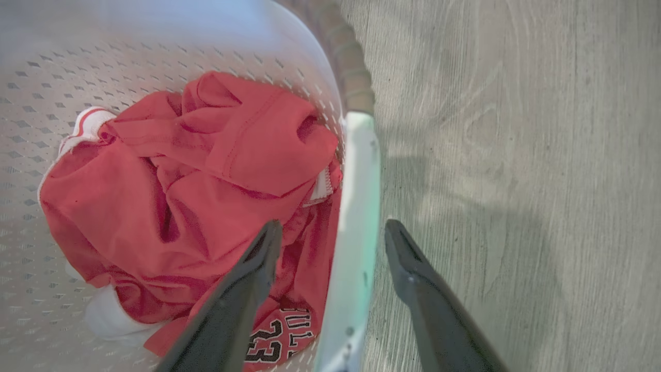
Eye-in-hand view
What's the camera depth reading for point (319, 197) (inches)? 7.4
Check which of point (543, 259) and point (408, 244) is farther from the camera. point (543, 259)
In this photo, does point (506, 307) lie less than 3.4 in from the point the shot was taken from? Nope.
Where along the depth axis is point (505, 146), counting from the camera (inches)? 8.5
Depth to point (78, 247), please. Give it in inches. 7.9
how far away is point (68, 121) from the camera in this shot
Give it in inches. 8.2
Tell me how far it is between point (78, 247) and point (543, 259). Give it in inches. 15.1
